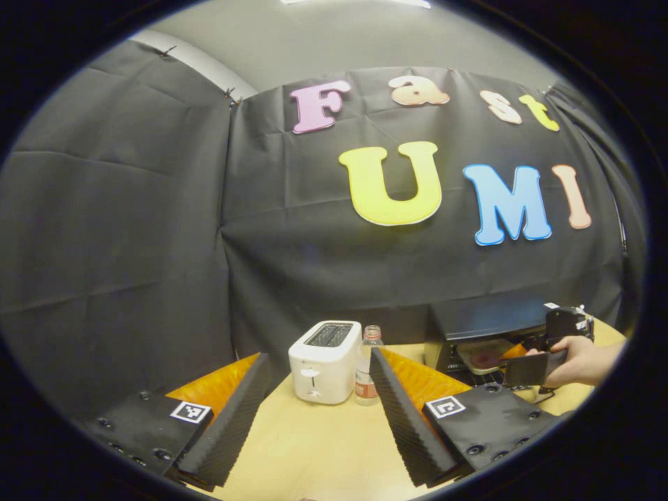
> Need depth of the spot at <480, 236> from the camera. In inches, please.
25.5in
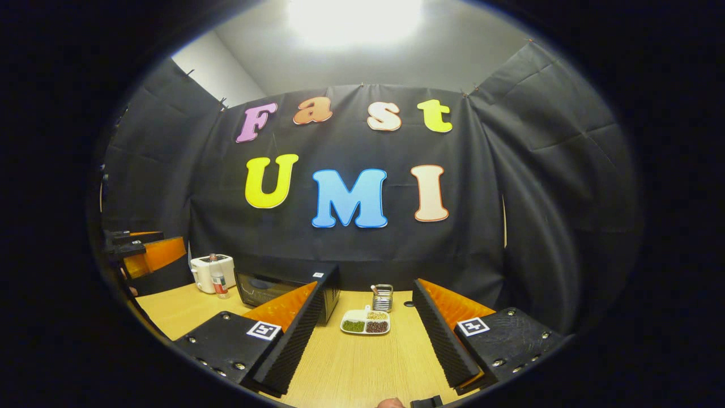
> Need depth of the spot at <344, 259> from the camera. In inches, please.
29.0in
